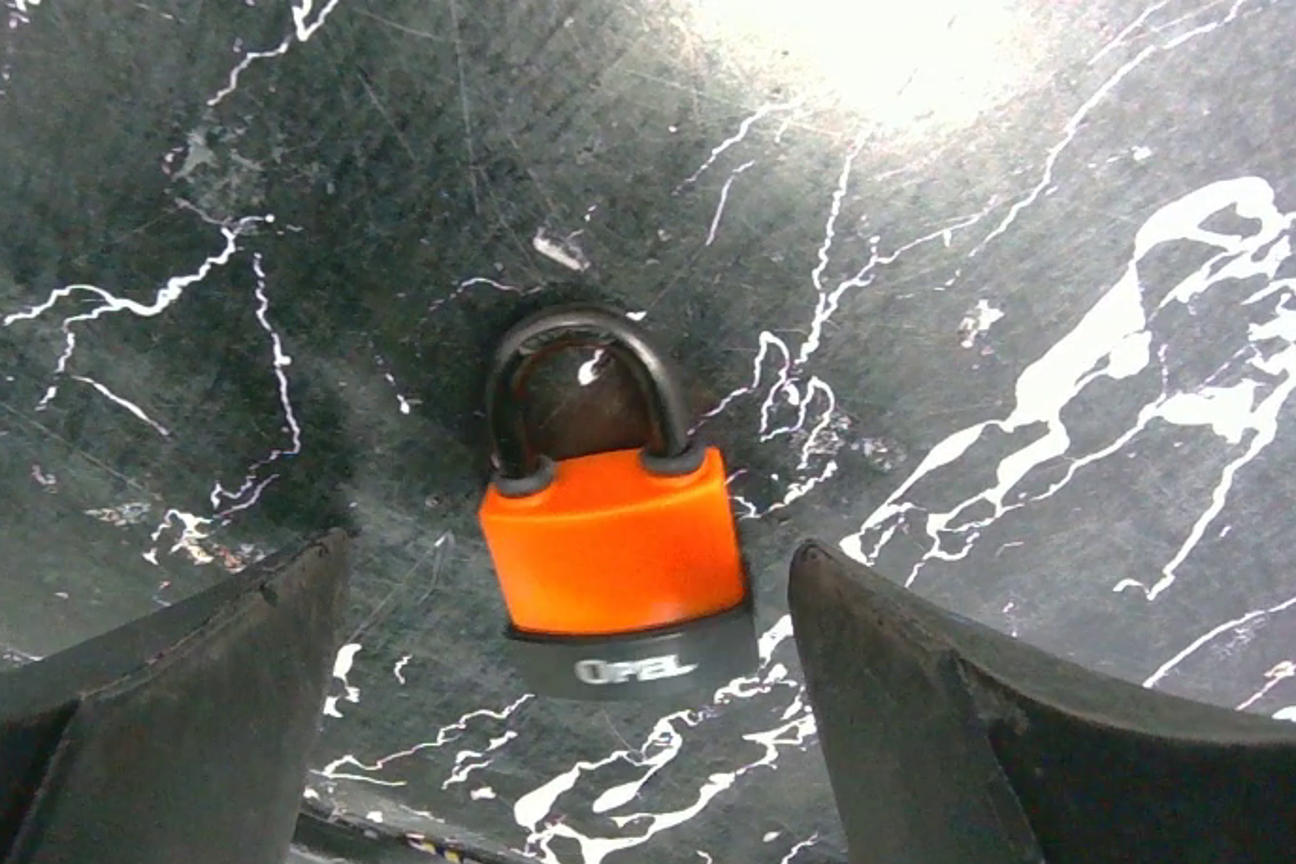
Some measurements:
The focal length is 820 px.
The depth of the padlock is 0.133 metres.
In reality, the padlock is 0.042 metres wide.
